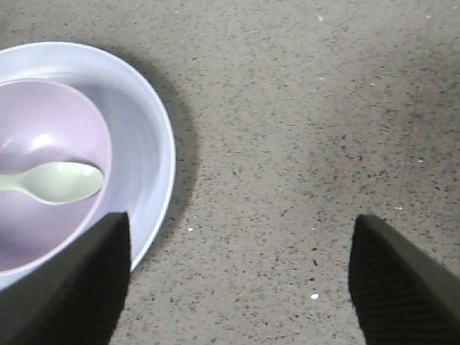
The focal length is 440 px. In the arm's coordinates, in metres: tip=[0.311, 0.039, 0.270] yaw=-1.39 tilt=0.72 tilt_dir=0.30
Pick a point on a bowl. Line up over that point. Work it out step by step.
Bowl: pixel (18, 126)
Going straight down, the gripper lands at: (266, 275)
Gap right in the picture ~ -0.196 m
Gap up in the picture ~ 0.111 m
Picture right, in the arm's axes = (cos(yaw), sin(yaw)) = (cos(-1.39), sin(-1.39)) = (0.180, -0.984)
Picture up, in the arm's axes = (-sin(yaw), cos(yaw)) = (0.984, 0.180)
Move = gap right * picture right + gap up * picture up = -0.196 * (0.180, -0.984) + 0.111 * (0.984, 0.180) = (0.074, 0.213) m
New position = tip + move = (0.311, 0.039) + (0.074, 0.213) = (0.385, 0.252) m
Distance to move = sqrt(0.074**2 + 0.213**2) = 0.225 m
Lined up to begin with (within 0.02 m)? 0.225 >= 0.02, so no
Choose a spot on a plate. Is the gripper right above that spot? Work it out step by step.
Plate: pixel (139, 187)
Going straight down, the gripper lands at: (266, 275)
Gap right in the picture ~ -0.096 m
Gap up in the picture ~ 0.062 m
Picture right, in the arm's axes = (cos(yaw), sin(yaw)) = (cos(-1.39), sin(-1.39)) = (0.180, -0.984)
Picture up, in the arm's axes = (-sin(yaw), cos(yaw)) = (0.984, 0.180)
Move = gap right * picture right + gap up * picture up = -0.096 * (0.180, -0.984) + 0.062 * (0.984, 0.180) = (0.044, 0.106) m
New position = tip + move = (0.311, 0.039) + (0.044, 0.106) = (0.355, 0.145) m
Distance to move = sqrt(0.044**2 + 0.106**2) = 0.115 m
Lined up (within 0.02 m)? 0.115 >= 0.02, so no
